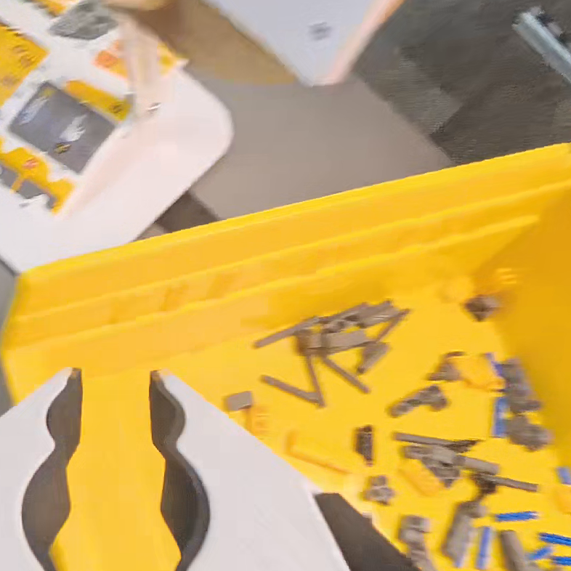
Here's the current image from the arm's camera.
Q: What distance is the surface at (x=187, y=482) from the camera at (cm)? Answer in JSON.
A: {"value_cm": 9.5}
Q: What distance is the surface at (x=18, y=118) from the camera at (cm)? Answer in JSON.
A: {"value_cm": 33.7}
Q: What distance is the surface at (x=474, y=99) from the camera at (cm)? Answer in JSON.
A: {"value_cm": 158.0}
Q: What distance is the surface at (x=455, y=132) from the camera at (cm)? Answer in JSON.
A: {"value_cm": 151.7}
Q: What distance is the surface at (x=312, y=342) from the camera at (cm)? Answer in JSON.
A: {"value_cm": 33.3}
